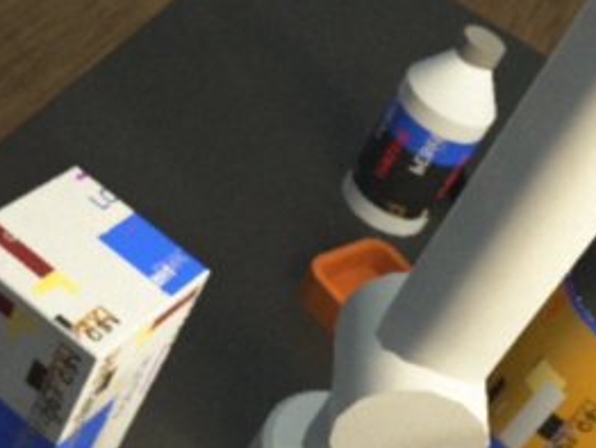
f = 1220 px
Identify the one closer to the camera: the point at (465, 133) or the point at (542, 440). The closer one is the point at (542, 440).
Please tell me the depth of the bottle at (426, 135) as seen from the camera. (in cm) Round it. The camera is 82 centimetres from the bottle at (426, 135).
depth of the point at (558, 317)
(in cm) Round it. About 64 centimetres from the camera.
The point at (192, 360) or the point at (267, 117), farther from camera? Looks like the point at (267, 117).
